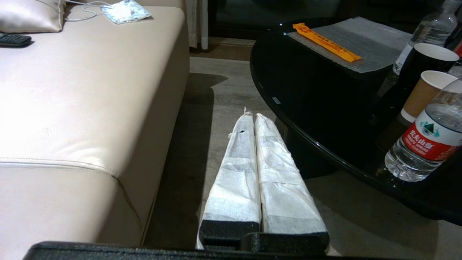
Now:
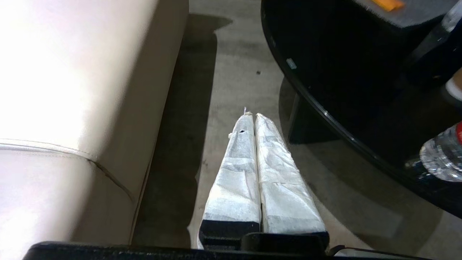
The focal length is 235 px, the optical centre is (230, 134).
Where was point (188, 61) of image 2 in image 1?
[189, 112]
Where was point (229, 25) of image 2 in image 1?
[224, 82]
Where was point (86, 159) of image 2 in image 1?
[111, 175]
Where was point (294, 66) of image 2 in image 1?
[279, 102]
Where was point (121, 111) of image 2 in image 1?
[138, 139]
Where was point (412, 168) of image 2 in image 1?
[380, 175]
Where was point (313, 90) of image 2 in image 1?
[295, 119]
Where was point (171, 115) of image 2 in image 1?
[174, 157]
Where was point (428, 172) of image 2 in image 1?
[393, 175]
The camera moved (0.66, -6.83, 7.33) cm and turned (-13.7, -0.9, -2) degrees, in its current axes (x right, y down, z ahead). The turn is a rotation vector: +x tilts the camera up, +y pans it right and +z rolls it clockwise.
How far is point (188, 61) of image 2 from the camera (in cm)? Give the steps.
Match in image 1: (189, 112)
Lens distortion: small
Without the rotation = (189, 112) rotated by (13.7, 0.9, 2) degrees = (193, 52)
Shift in y = 52 − 61 = -9 px, too small to triangulate
Depth ≈ 101.8 cm
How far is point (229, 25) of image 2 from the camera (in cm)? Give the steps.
Match in image 1: (224, 82)
Lens distortion: small
Without the rotation = (224, 82) rotated by (13.7, 0.9, 2) degrees = (230, 18)
Shift in y = 18 − 25 = -7 px, too small to triangulate
Depth ≈ 116.5 cm
